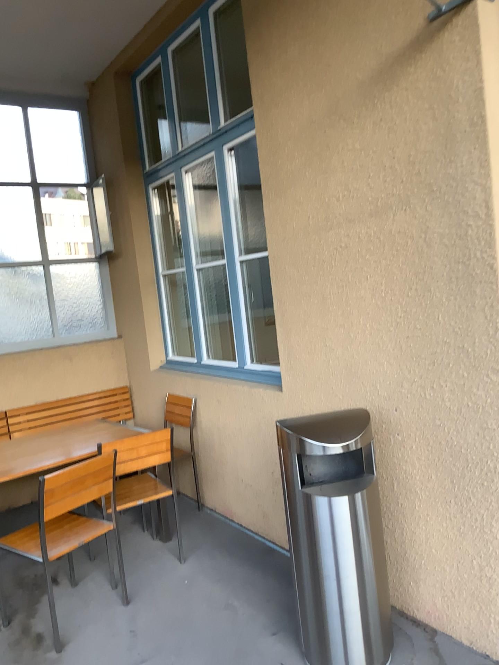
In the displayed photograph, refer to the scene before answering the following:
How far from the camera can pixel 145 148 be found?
15.4 feet

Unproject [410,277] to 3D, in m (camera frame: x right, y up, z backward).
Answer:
(0.69, 0.20, -2.35)

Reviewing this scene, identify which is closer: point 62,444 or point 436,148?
point 436,148

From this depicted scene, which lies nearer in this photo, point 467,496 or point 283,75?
point 467,496

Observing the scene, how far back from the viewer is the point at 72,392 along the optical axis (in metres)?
4.95

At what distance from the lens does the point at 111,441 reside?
324 centimetres

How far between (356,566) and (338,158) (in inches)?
70.5

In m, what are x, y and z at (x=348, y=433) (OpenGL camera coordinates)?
(0.40, -0.43, -2.19)

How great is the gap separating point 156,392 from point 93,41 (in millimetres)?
2784

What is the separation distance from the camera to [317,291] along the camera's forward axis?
285 centimetres

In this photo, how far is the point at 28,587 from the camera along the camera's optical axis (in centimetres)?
323

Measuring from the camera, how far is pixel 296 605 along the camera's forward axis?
236cm

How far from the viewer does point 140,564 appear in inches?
134

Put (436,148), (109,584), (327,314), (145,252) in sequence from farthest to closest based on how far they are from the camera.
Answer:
(145,252)
(109,584)
(327,314)
(436,148)

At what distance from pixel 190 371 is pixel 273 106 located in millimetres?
2056

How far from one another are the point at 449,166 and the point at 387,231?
0.40m

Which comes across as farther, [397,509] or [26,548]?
[26,548]

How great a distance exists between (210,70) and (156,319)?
6.61 ft

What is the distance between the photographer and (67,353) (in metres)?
4.93

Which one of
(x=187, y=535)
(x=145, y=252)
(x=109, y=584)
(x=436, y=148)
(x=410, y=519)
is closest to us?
(x=436, y=148)

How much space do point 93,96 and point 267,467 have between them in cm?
364

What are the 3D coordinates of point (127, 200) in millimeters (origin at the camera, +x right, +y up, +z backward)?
(-1051, 1087, -4797)

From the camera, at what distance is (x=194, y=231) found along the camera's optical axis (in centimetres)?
423
